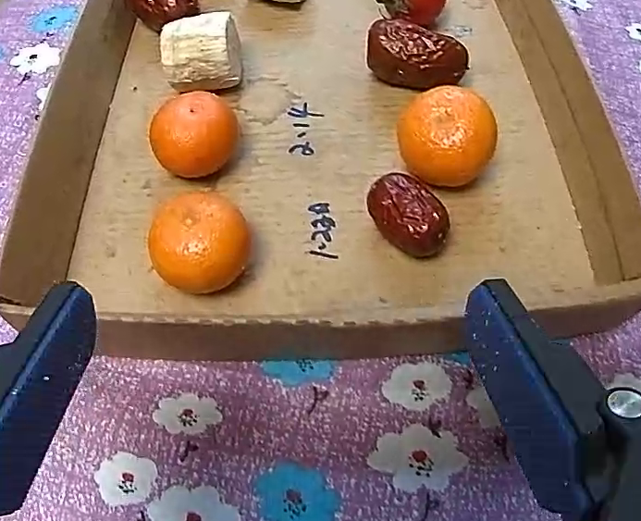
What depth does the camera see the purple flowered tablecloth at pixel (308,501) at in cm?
15.6

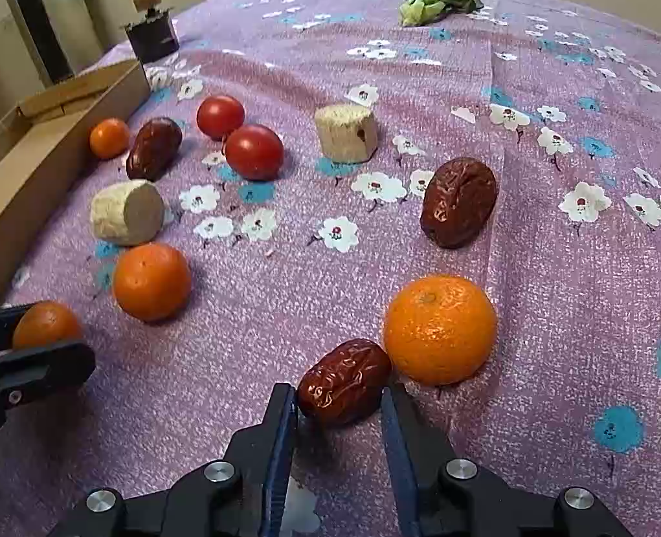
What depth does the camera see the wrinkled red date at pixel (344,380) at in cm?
11.7

